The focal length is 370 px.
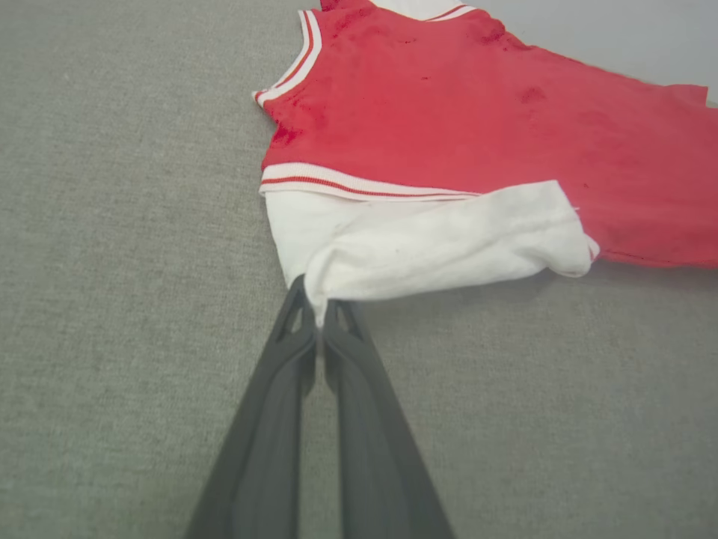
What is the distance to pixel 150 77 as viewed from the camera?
225 millimetres

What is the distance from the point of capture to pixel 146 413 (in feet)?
0.452

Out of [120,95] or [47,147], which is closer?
[47,147]

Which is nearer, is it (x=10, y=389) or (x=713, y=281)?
(x=10, y=389)

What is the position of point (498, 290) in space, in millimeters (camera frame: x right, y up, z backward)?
(75, -11, -201)

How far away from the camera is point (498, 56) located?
1.082 ft

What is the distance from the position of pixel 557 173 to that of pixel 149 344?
261mm

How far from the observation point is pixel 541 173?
0.245m

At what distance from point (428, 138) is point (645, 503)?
225 mm

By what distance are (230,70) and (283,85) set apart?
43mm

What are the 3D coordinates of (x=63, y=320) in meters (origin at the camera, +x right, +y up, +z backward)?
(-0.124, -0.022, -0.143)

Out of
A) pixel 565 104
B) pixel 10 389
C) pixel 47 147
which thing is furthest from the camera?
pixel 565 104

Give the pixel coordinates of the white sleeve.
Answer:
(439, 251)

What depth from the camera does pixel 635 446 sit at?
7.23 inches

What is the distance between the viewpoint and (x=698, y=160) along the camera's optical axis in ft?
0.987

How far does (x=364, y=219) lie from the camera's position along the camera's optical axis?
17.8cm

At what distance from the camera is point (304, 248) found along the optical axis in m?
0.173

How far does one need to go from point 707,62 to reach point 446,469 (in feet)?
2.814
